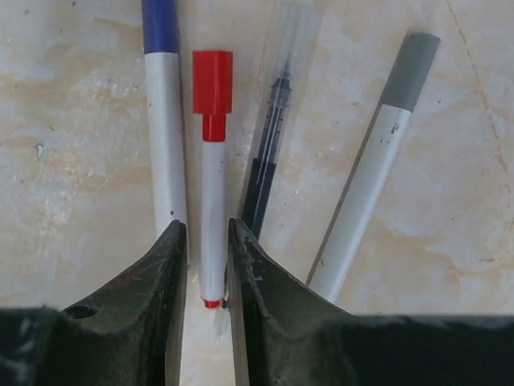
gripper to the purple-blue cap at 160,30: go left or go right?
Pretty sure it's left.
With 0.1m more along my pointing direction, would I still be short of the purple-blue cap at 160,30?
no
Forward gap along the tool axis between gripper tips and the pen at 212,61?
About 4.8cm, forward only.
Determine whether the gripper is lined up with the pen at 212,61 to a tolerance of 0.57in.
no
